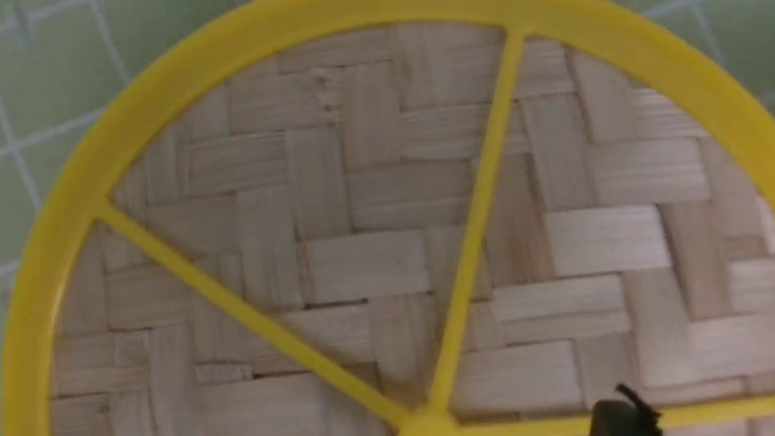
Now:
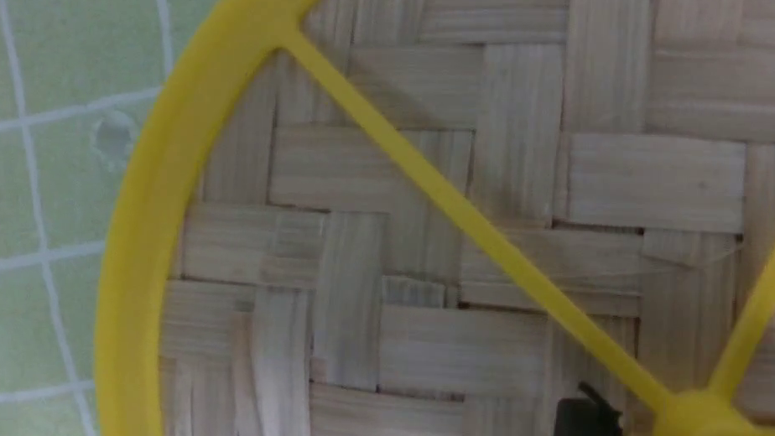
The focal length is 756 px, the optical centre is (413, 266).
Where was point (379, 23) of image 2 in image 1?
[164, 189]
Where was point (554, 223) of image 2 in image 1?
[306, 306]
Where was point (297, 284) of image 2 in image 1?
[139, 386]
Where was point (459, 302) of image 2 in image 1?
[253, 374]
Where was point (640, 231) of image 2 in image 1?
[364, 301]
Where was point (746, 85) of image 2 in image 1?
[413, 188]
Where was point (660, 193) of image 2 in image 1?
[371, 272]
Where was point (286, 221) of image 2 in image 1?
[123, 342]
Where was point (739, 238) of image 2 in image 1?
[430, 293]
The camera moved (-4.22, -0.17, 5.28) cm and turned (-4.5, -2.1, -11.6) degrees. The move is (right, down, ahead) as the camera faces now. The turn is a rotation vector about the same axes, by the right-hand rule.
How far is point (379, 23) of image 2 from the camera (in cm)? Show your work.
Match in image 1: (164, 189)
Lens distortion: small
Corrected for the turn = (164, 189) rotated by (4.5, 2.1, 11.6) degrees = (218, 84)
Parallax in x = 218 - 379 = -161 px
Pixels from centre = 218 - 413 = -195 px
Depth = (focal length * move right - pixels from centre * move ahead) / parallax = (756 * (-4.22) - (-195) * 5.28) / (-161) = (-3190.32 - (-1029.6)) / (-161) = -2160.72 / (-161) = 13.4 cm
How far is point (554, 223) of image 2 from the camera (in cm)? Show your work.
Match in image 1: (306, 306)
Lens distortion: small
Corrected for the turn = (306, 306) rotated by (4.5, 2.1, 11.6) degrees = (334, 227)
Parallax in x = 334 - 554 = -220 px
Pixels from centre = 334 - 413 = -79 px
Depth = (focal length * move right - pixels from centre * move ahead) / parallax = (756 * (-4.22) - (-79) * 5.28) / (-220) = (-3190.32 - (-417.12)) / (-220) = -2773.2 / (-220) = 12.6 cm
